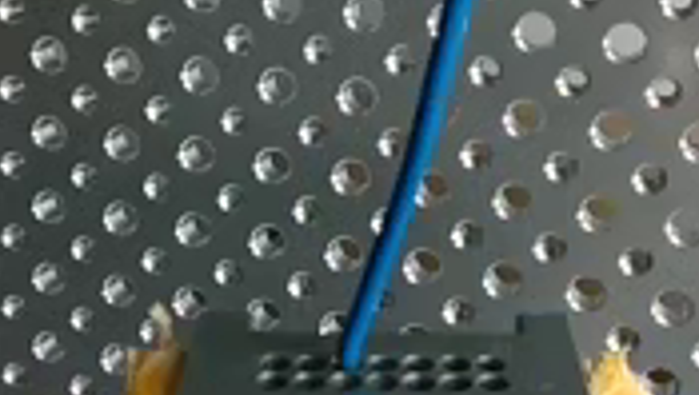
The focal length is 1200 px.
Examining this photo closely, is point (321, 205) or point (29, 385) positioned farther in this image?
point (29, 385)

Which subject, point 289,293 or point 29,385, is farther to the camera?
point 29,385

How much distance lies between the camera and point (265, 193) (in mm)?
299

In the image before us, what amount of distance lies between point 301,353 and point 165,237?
19.3 centimetres

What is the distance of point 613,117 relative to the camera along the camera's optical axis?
0.903ft

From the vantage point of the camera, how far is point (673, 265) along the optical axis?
0.279m

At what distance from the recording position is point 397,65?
0.933 ft

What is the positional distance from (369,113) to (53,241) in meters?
0.094

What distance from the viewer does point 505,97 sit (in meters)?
0.278

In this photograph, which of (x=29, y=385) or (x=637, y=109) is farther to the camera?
(x=29, y=385)

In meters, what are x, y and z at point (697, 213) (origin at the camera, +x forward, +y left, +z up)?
(0.275, -0.080, -0.004)

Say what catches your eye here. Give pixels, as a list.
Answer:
- blue cable (453, 53)

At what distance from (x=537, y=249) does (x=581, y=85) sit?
4.0 cm

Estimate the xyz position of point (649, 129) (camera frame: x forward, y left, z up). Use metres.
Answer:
(0.272, -0.068, 0.015)

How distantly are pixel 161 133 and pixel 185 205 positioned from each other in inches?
0.76

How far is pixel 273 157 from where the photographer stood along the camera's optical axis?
300mm

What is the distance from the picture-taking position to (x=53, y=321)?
325 mm

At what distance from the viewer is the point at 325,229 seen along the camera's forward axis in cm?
29.8
